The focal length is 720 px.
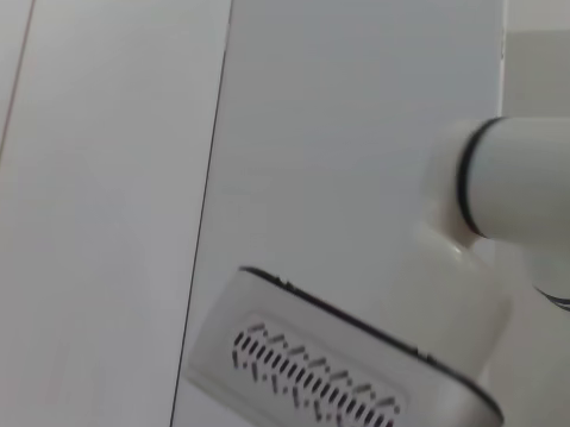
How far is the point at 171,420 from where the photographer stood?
3.170 feet

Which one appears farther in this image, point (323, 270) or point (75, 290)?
point (323, 270)

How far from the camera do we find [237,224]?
3.337 ft

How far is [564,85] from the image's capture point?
1.92 metres

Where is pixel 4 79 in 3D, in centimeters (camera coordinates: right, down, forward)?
(-25.1, -12.0, 66.3)

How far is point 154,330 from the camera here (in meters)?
0.93

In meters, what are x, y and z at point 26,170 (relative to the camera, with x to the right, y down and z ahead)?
(-0.243, -0.040, 0.693)

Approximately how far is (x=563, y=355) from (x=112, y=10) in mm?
1357

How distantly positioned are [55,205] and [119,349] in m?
0.21

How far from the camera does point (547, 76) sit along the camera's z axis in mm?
1929

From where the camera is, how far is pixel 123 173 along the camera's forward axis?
85.2cm

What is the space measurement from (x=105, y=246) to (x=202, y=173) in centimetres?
26.8

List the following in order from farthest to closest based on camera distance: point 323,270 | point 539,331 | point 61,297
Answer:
1. point 539,331
2. point 323,270
3. point 61,297

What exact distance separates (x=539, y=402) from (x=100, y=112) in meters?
1.32

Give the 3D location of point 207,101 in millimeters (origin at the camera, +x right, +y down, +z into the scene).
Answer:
(-113, -163, 1064)

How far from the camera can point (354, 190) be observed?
98.8cm

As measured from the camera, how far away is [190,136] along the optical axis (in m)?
1.01

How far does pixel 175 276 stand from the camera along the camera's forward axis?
0.98 m

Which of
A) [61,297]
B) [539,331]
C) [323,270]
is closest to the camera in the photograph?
[61,297]

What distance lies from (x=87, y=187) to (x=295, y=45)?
0.41 meters

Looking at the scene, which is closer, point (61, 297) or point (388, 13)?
point (61, 297)

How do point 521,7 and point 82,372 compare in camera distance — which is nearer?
point 82,372

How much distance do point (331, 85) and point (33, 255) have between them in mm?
501
